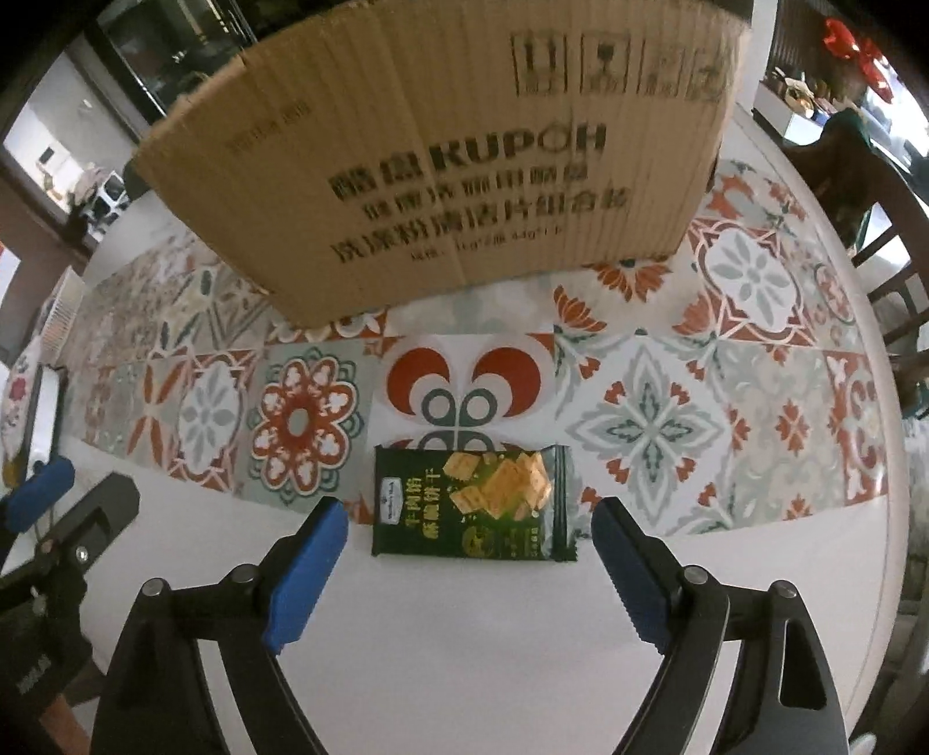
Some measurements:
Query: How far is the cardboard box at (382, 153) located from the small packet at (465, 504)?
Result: The distance is about 13.7 cm.
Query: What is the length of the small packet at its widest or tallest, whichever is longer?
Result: Maybe 8.2 cm.
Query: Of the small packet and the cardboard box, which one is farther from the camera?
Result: That's the small packet.
